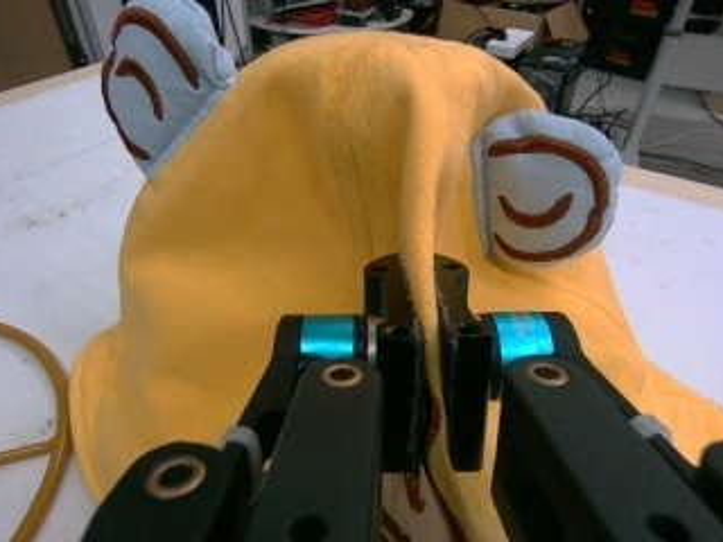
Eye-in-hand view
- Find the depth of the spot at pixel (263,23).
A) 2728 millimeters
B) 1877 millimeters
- A)
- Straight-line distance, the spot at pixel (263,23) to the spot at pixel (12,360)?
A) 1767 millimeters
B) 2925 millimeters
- B)
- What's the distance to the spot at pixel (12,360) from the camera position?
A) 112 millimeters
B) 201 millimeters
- B)
